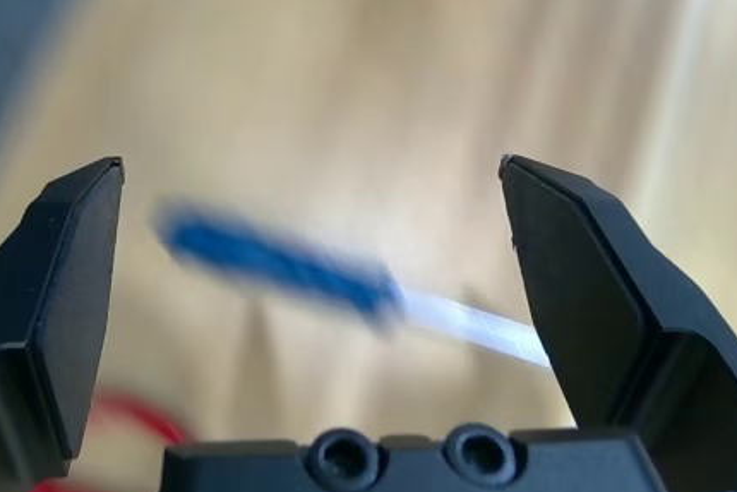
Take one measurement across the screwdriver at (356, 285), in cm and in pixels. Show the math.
Actual size ~ 1.9 cm
Endpoints: (348, 309), (365, 261)
Apparent size = sqrt((365 - 348)**2 + (309 - 261)**2) = 51 px
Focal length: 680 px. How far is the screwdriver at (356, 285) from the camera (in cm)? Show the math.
Depth = focal length * actual size / apparent size = 680 * 1.9 / 51 = 25.3 cm
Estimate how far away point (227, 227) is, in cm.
26.3
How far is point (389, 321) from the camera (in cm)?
24.1
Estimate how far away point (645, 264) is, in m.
0.09
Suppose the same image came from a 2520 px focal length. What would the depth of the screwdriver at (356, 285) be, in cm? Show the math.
Depth = focal length * actual size / apparent size = 2520 * 1.9 / 51 = 93.9 cm
